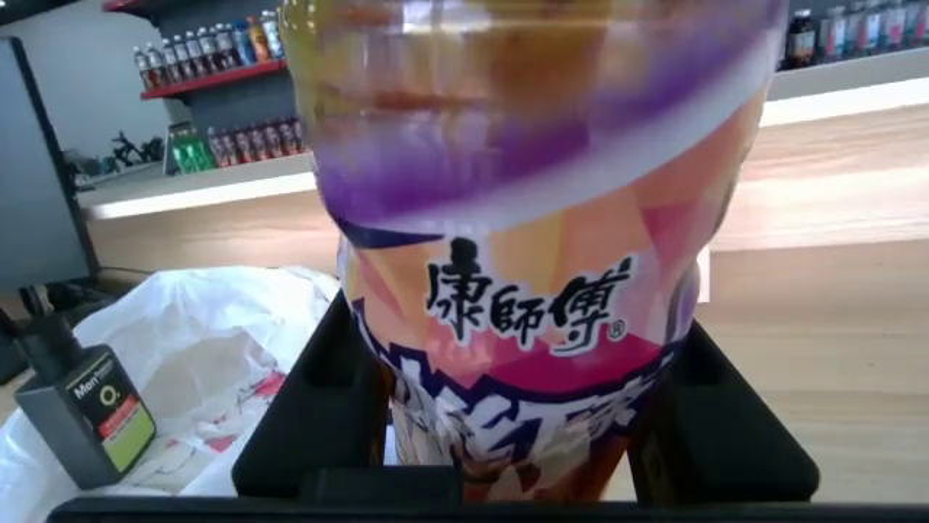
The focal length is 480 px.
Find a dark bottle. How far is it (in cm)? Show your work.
Pixel: (79, 400)
Edges: (28, 327), (131, 468)
Size in the image = sqrt((131 - 28)**2 + (468 - 327)**2) = 175 px
True size ~ 13.4 cm
Distance = focal length * true size / size in the image = 480 * 13.4 / 175 = 36.8 cm
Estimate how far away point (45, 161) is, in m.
0.538
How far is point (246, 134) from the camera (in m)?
1.985
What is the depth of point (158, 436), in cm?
40.5
